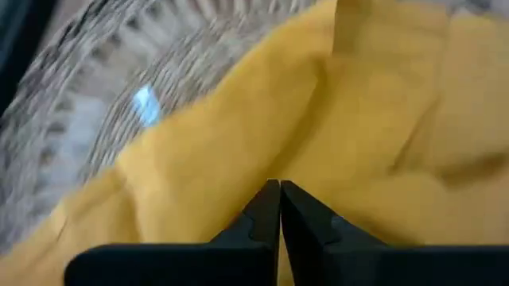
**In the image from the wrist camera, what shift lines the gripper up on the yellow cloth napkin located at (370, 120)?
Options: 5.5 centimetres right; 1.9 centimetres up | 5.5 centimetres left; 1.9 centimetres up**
5.5 centimetres right; 1.9 centimetres up

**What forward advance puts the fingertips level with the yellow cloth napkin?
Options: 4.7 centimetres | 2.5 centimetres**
4.7 centimetres

